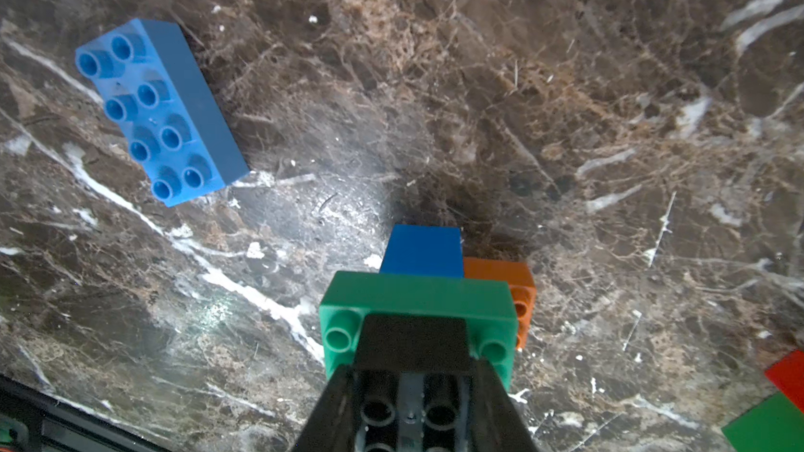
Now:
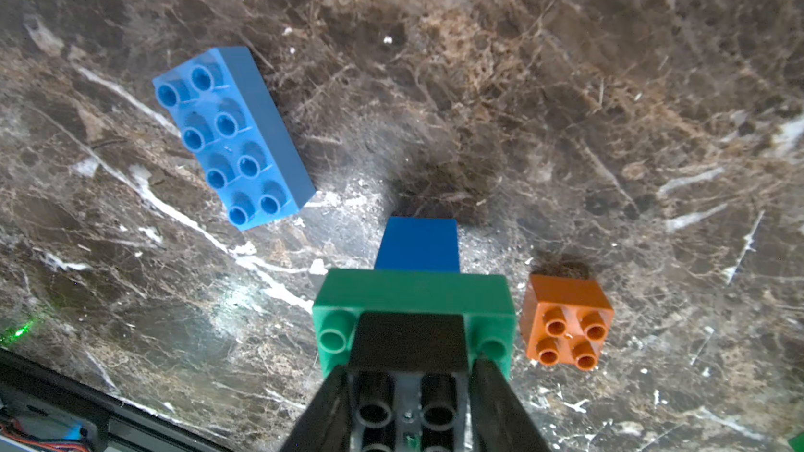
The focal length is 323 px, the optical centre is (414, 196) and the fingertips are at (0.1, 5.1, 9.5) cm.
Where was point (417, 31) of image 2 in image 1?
[340, 12]
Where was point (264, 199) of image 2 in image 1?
[188, 172]
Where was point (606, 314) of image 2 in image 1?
[538, 298]
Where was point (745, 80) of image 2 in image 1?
[646, 64]
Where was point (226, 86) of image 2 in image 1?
[148, 57]
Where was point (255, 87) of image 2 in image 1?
[181, 61]
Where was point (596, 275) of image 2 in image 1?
[525, 258]
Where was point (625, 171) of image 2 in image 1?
[544, 152]
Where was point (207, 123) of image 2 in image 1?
[130, 94]
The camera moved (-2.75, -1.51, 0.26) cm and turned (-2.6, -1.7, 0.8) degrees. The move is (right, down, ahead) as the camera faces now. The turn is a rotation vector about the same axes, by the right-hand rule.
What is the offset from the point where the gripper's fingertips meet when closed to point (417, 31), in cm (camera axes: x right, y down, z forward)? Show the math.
In image 1: (340, 12)
Lens distortion: small
Corrected for the turn = (340, 12) rotated by (2.6, 1.7, -0.8) degrees = (345, -6)
Parallax in x = 345 - 417 = -72 px
Pixels from centre = 345 - 414 = -69 px
Depth = (focal length * move right - pixels from centre * move ahead) / parallax = (323 * (-2.75) - (-69) * 0.26) / (-72) = (-888.25 - (-17.94)) / (-72) = -870.31 / (-72) = 12.1 cm
Right of the camera ~ 0.1 cm
Down from the camera ~ -5.7 cm
Offset = (right, down, depth) - fingertips = (0.1, -5.7, 12.1) - (0.1, 5.1, 9.5) = (0.0, -10.8, 2.6) cm
Between the fingers? no
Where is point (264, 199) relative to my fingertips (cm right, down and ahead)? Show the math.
In image 1: (188, 172)
Lens distortion: small
Corrected for the turn = (188, 172) rotated by (2.6, 1.7, -0.8) degrees = (201, 161)
Parallax in x = 201 - 264 = -63 px
Pixels from centre = 201 - 414 = -213 px
Depth = (focal length * move right - pixels from centre * move ahead) / parallax = (323 * (-2.75) - (-213) * 0.26) / (-63) = (-888.25 - (-55.38)) / (-63) = -832.87 / (-63) = 13.2 cm
Right of the camera = (x - centre x) * depth / focal length = (264 - 414) * 13.2 / 323 = -6.1 cm
Down from the camera = (y - centre y) * depth / focal length = (199 - 196) * 13.2 / 323 = 0.1 cm
Offset = (right, down, depth) - fingertips = (-6.1, 0.1, 13.2) - (0.1, 5.1, 9.5) = (-6.2, -5.0, 3.7) cm
Between the fingers? no
